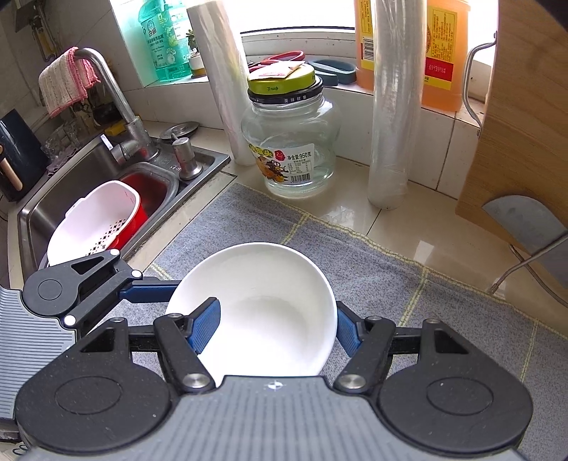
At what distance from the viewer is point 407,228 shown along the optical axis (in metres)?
0.27

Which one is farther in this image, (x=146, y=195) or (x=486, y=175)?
(x=146, y=195)

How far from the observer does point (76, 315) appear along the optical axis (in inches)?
4.57

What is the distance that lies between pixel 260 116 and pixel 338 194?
5.31 inches

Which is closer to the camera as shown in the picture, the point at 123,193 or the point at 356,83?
the point at 356,83

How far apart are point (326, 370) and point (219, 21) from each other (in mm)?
376

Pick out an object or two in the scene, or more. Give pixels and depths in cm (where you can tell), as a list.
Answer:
- sink (64, 209)
- bowl (269, 283): 16.2 cm
- white strainer (92, 220): 43.5 cm
- glass jar (289, 141)

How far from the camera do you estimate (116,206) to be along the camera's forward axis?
44.1cm

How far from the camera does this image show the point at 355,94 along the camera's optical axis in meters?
0.27

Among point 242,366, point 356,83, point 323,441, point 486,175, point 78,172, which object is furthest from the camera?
point 78,172

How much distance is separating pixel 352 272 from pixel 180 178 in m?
0.31

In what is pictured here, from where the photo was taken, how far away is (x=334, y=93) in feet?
0.94

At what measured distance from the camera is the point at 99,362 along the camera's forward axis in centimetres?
5.3

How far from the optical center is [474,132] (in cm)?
20.5

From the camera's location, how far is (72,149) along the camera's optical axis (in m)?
0.64

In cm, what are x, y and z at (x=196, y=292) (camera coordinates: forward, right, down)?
(15.9, -4.9, 3.1)

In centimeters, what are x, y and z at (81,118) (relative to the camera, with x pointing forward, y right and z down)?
(64.6, -66.2, -42.6)

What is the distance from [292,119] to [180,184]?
0.775 ft
